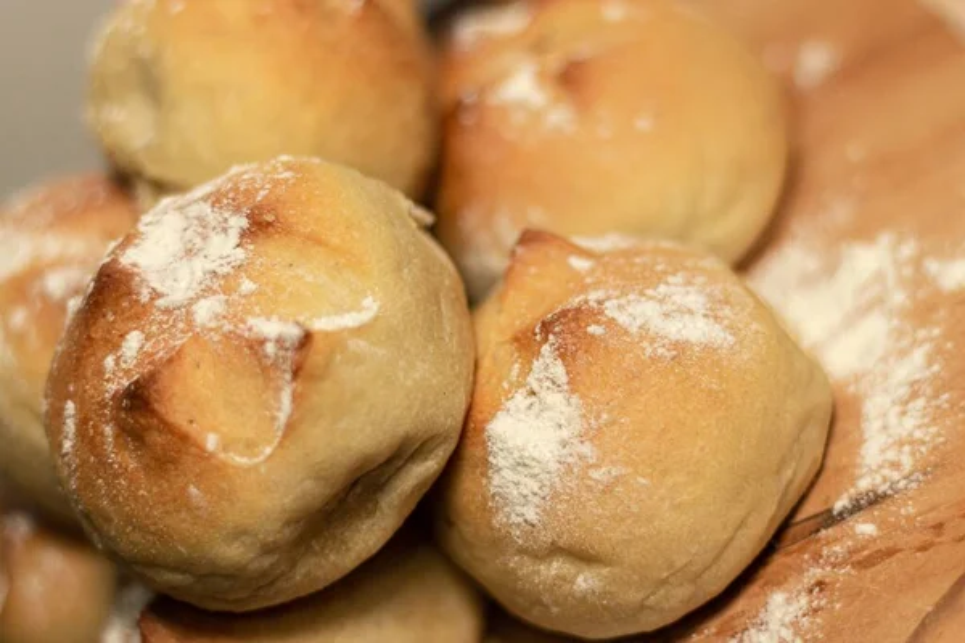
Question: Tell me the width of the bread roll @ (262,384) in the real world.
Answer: 7.9 centimetres

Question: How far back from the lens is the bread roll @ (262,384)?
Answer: 27.3 centimetres

